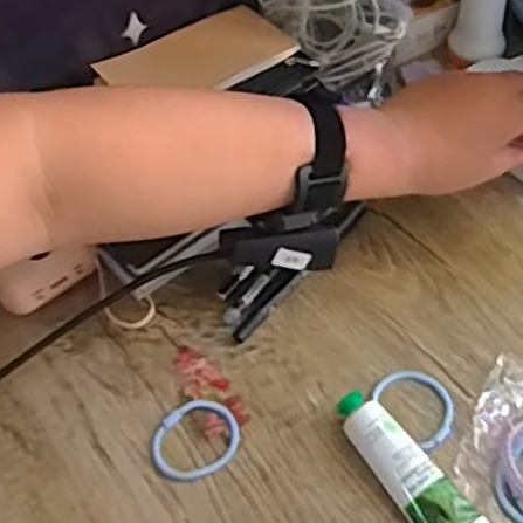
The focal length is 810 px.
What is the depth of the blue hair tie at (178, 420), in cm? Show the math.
Edge pixels: (149, 442), (240, 442)
Real size ≈ 5.2 cm
Size in the image = 240 - 149 = 91 px
Distance = focal length · real size / size in the image = 810 · 5.2 / 91 = 46.3 cm
